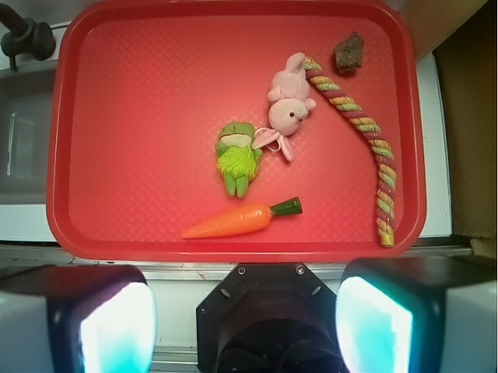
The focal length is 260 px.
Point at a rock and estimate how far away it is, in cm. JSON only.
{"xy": [349, 53], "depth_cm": 27.7}
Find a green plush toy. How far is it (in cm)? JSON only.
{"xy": [239, 155], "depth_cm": 25.5}
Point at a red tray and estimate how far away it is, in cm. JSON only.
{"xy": [141, 116], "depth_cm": 28.9}
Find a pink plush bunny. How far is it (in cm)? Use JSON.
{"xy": [288, 102], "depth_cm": 26.0}
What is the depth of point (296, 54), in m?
0.26
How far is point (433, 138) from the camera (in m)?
0.29
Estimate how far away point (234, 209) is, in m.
0.27
